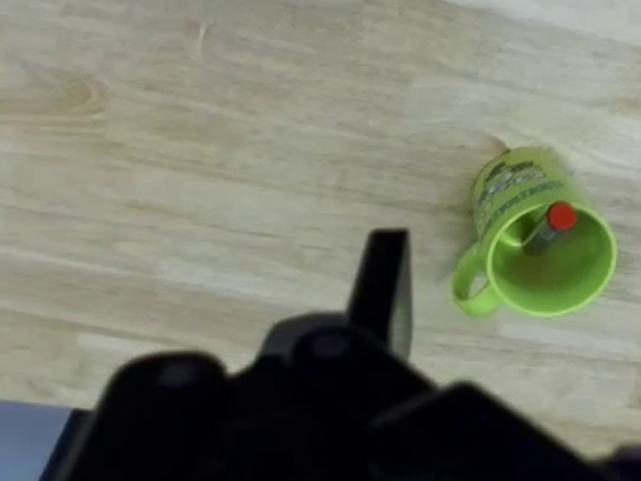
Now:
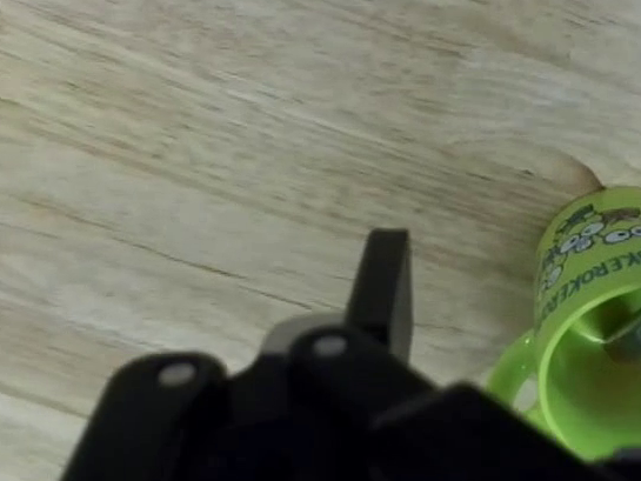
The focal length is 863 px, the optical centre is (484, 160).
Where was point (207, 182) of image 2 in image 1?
[254, 180]
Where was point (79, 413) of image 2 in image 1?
[178, 343]
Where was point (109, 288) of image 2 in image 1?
[193, 257]
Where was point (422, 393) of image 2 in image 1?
on the gripper
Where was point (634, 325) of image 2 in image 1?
[537, 230]
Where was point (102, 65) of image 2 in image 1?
[179, 114]
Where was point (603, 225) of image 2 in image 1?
[513, 173]
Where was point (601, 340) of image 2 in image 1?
[519, 244]
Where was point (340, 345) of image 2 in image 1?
on the gripper
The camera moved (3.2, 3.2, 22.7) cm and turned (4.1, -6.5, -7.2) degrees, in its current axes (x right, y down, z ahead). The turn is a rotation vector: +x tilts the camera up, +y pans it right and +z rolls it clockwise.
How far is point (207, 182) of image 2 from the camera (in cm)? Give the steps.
In image 1: (254, 180)
Lens distortion: small
Without the rotation = (254, 180) rotated by (-4.1, 6.5, 7.2) degrees = (351, 218)
Shift in x = 351 - 207 = 144 px
Pixels from centre = 351 - 484 = -133 px
Depth = (focal length * move right - pixels from centre * move ahead) / shift = (863 * 3.2 - (-133) * 22.7) / 144 = (2761.6 - (-3019.1)) / 144 = 5780.7 / 144 = 40.1 cm
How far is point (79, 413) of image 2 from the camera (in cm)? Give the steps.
In image 1: (178, 343)
Lens distortion: small
Without the rotation = (178, 343) rotated by (-4.1, 6.5, 7.2) degrees = (257, 368)
Shift in x = 257 - 79 = 178 px
Pixels from centre = 257 - 484 = -227 px
Depth = (focal length * move right - pixels from centre * move ahead) / shift = (863 * 3.2 - (-227) * 22.7) / 178 = (2761.6 - (-5152.9)) / 178 = 7914.5 / 178 = 44.5 cm
